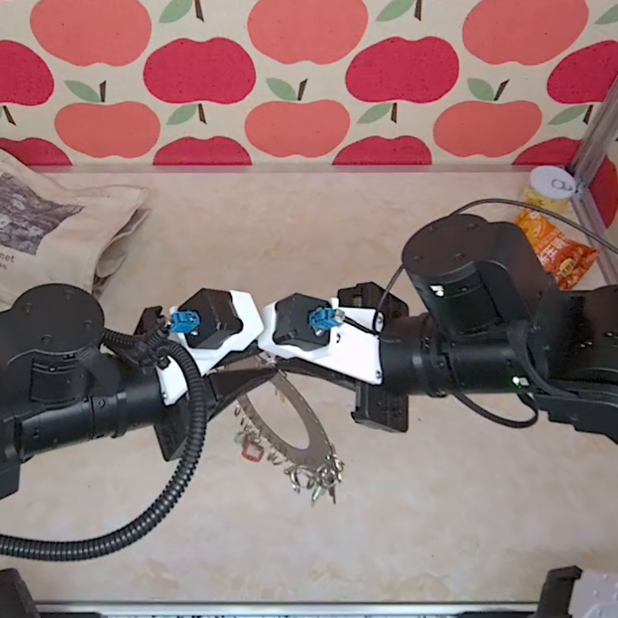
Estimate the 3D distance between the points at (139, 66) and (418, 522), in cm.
79.3
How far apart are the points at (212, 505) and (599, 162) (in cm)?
91.6
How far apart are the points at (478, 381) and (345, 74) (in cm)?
78.5
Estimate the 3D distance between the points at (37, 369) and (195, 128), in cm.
85.3
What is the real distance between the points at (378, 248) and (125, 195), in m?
0.436
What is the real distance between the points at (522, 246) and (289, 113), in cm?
82.7
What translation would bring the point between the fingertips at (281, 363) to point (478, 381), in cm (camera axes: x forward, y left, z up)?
-12.5, -11.7, 1.2
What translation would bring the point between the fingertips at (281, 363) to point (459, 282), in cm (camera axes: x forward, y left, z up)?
-17.3, -8.8, 8.1
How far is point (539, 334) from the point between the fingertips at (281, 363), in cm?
22.3
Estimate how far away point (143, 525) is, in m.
0.355
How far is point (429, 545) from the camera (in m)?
0.825
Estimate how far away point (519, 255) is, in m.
0.387
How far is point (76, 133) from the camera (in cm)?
122.9
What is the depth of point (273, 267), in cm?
110.9
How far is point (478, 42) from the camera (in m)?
1.089
